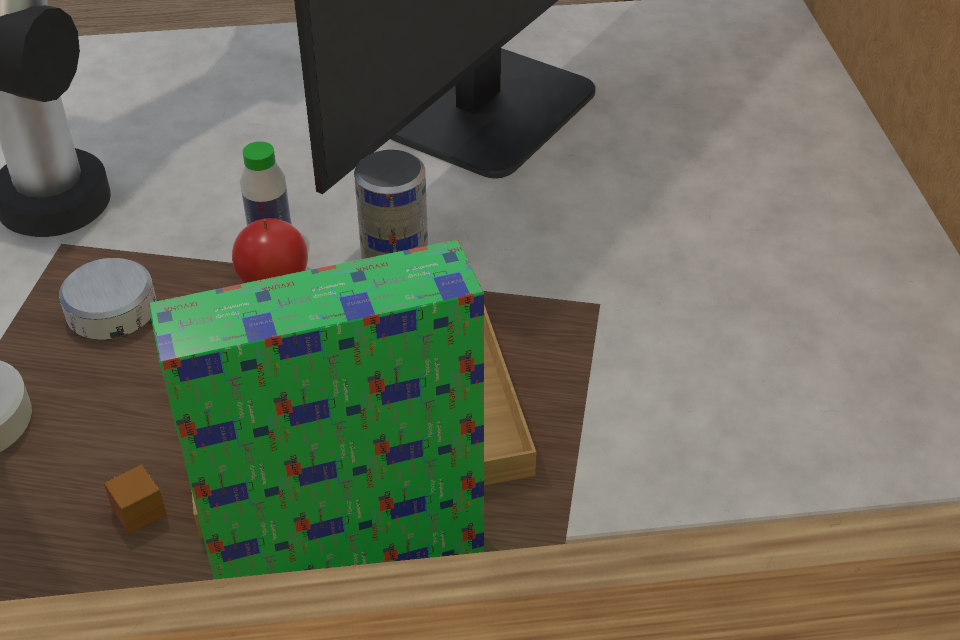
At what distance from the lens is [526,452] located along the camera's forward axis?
1035 mm

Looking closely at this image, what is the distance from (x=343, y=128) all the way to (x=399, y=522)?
43.6cm

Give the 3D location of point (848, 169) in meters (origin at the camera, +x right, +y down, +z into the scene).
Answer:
(0.399, -0.163, 1.366)

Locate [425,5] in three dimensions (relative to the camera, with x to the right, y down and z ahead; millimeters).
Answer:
(-53, -307, 1233)

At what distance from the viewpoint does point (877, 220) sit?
1.302m

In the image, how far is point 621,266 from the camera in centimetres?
125.0

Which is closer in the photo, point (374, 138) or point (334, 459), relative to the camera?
point (334, 459)

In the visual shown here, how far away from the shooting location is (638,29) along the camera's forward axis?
157.8 cm

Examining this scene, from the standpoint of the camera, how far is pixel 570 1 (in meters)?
3.219

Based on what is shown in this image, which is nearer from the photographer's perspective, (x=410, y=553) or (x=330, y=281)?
(x=330, y=281)

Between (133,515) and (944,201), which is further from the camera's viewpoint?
(944,201)

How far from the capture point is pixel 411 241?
119.1 centimetres

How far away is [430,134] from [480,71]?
9.0 cm

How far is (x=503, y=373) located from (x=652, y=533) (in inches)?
7.68

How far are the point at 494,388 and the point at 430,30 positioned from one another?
1.245 feet

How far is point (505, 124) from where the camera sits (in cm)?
141.1

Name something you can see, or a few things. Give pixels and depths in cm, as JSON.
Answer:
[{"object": "bottle", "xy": [263, 184], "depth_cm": 121.0}, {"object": "box", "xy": [332, 412], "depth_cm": 81.7}]

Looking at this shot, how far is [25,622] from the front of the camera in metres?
0.428
